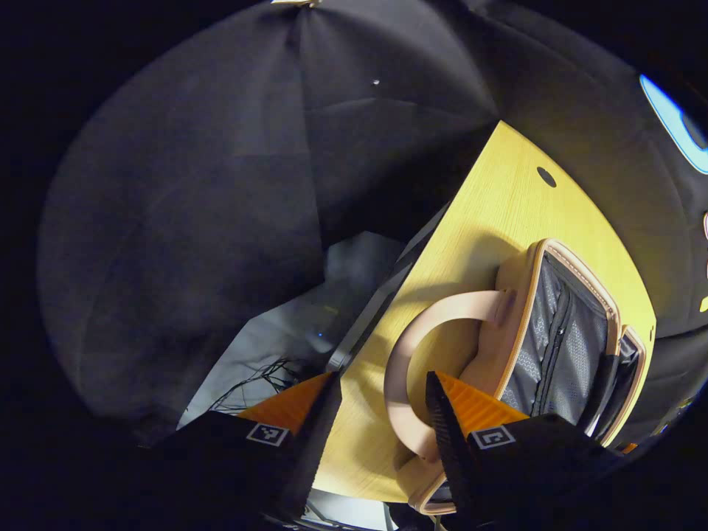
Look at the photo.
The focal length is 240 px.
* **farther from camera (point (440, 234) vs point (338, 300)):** Point (338, 300).
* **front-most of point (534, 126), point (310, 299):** Point (534, 126).
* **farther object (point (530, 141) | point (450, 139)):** Point (450, 139).
